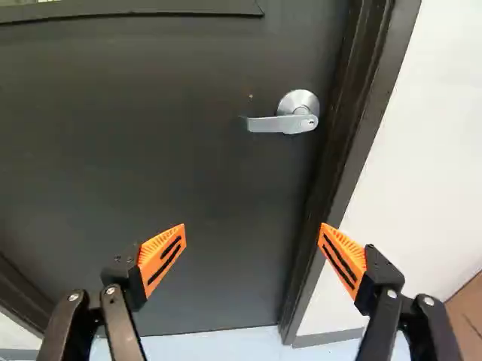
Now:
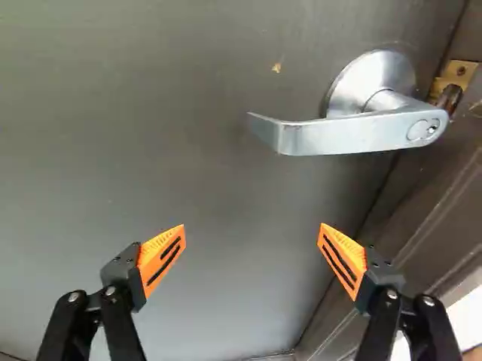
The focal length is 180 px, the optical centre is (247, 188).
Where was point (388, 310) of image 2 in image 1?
on the gripper
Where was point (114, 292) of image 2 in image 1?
on the gripper
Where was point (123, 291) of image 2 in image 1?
on the gripper
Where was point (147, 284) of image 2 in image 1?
on the gripper
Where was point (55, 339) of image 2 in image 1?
on the gripper
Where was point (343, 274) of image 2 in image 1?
on the gripper
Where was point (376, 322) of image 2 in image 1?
on the gripper
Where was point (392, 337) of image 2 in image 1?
on the gripper
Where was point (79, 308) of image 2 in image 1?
on the gripper
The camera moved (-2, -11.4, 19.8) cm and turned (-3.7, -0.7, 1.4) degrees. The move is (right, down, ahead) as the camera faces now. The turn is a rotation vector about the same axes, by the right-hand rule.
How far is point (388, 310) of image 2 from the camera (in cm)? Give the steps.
Same point in image 1: it moves with the camera, so can't triangulate
Depth by eye ≈ 9.3 cm
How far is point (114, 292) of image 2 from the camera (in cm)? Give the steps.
Same point in image 1: it moves with the camera, so can't triangulate
Depth by eye ≈ 10.1 cm
